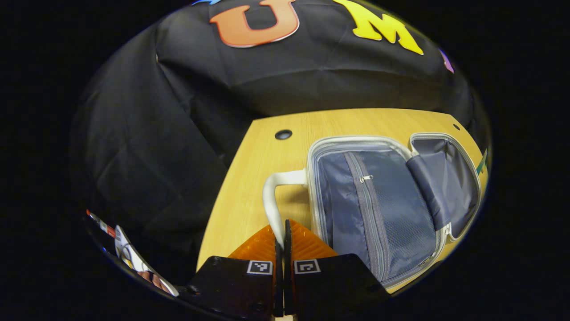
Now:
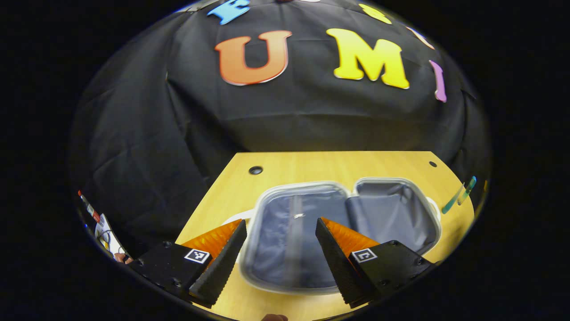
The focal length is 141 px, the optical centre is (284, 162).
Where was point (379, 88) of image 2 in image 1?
[399, 49]
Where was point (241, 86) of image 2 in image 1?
[249, 48]
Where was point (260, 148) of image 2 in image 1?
[280, 111]
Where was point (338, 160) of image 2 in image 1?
[374, 118]
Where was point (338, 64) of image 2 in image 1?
[355, 25]
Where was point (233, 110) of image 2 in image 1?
[243, 73]
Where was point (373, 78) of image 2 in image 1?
[391, 41]
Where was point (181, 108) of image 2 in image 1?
[180, 84]
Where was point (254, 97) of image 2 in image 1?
[267, 55]
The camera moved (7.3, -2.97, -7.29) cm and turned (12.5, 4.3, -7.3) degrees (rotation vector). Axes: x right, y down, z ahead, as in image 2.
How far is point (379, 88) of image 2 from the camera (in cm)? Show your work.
Match in image 1: (399, 49)
Lens distortion: too large to triangulate
Depth: about 37.2 cm
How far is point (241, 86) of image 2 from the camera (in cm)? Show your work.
Match in image 1: (249, 48)
Lens distortion: too large to triangulate
Depth: about 42.3 cm
